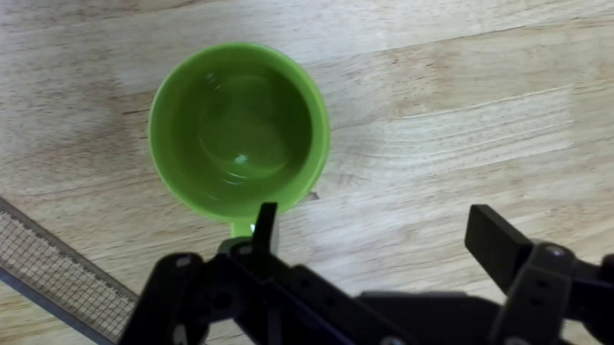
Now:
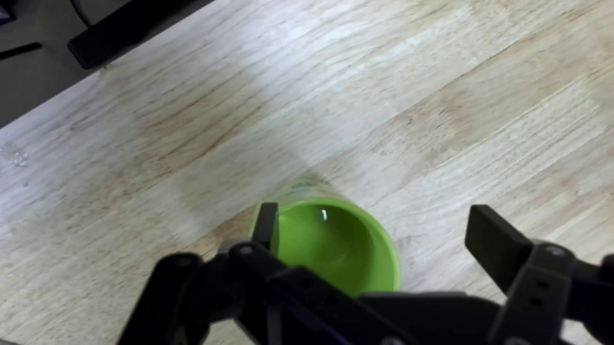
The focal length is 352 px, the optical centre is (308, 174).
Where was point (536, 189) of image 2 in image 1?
[486, 178]
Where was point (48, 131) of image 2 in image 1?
out of view
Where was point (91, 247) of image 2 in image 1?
[25, 54]
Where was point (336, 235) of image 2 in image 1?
[282, 144]
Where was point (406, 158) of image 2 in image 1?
[377, 97]
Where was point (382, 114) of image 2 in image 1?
[371, 42]
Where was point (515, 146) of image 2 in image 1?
[483, 128]
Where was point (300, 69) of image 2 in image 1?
out of view
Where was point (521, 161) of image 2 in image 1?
[483, 144]
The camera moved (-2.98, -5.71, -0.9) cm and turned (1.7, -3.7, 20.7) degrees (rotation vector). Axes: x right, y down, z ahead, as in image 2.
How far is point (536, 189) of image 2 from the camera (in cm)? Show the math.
Match in image 1: (486, 178)
Lens distortion: small
Without the rotation = (486, 178) rotated by (-1.7, 3.7, -20.7) degrees = (506, 119)
Disparity in y = 119 - 189 = -70 px
Pixels from centre = 119 - 174 = -55 px
Depth = (focal length * move down - pixels from centre * move ahead) / disparity = (352 * (-5.71) - (-55) * (-0.9)) / (-70) = (-2009.92 - 49.5) / (-70) = -2059.42 / (-70) = 29.4 cm
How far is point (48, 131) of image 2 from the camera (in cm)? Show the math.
Match in image 1: out of view, so can't triangulate
Depth ≈ 24.8 cm
